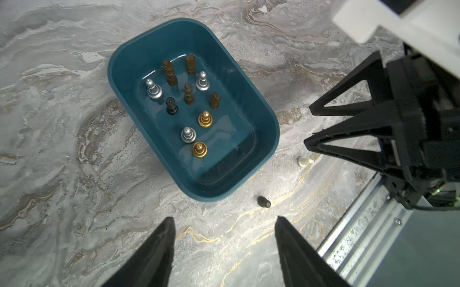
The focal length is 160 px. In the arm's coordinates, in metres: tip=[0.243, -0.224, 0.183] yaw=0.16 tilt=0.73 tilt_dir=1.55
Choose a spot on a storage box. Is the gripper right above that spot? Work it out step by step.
Storage box: at (224, 194)
Where the gripper would land: (213, 202)
Offset right in the picture ≈ 0.014 m
Offset up in the picture ≈ 0.009 m
Picture right, in the arm's axes = (cos(yaw), sin(yaw)) = (cos(0.16), sin(0.16)) = (0.987, 0.159)
Picture up, in the arm's axes = (-sin(yaw), cos(yaw)) = (-0.159, 0.987)
Move = offset right × picture right + offset up × picture up = 0.014 × (0.987, 0.159) + 0.009 × (-0.159, 0.987) = (0.012, 0.011) m
Goal = tip + move = (0.243, -0.224) + (0.012, 0.011) = (0.255, -0.213) m
Length of the move = √(0.012² + 0.011²) = 0.016 m
Lined up (within 0.02 m)? 0.016 < 0.02, so yes
